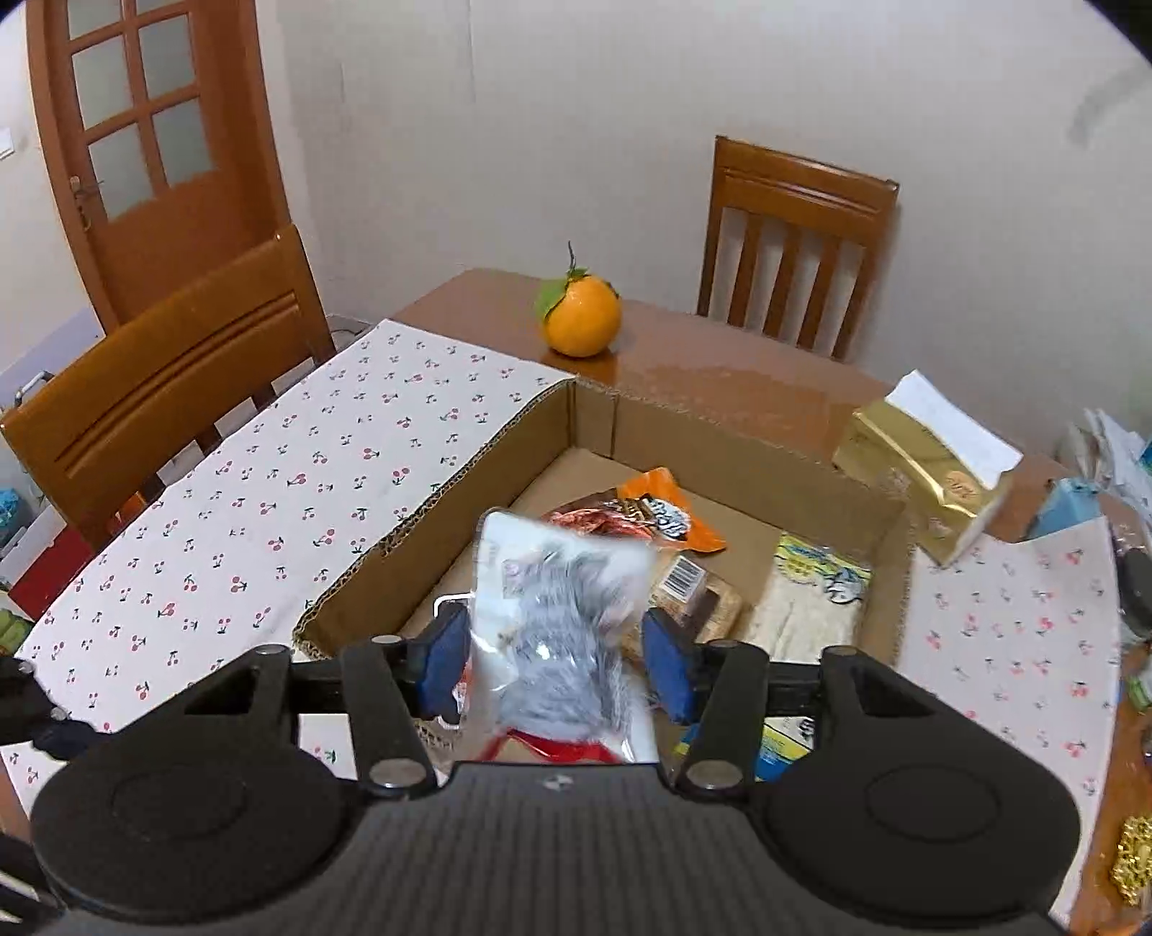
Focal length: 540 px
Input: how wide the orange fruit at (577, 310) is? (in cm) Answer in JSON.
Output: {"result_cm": 8.3}
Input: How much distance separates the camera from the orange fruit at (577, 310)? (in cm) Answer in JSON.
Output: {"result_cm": 46.8}
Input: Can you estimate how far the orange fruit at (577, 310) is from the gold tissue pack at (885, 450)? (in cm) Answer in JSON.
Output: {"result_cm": 29.0}
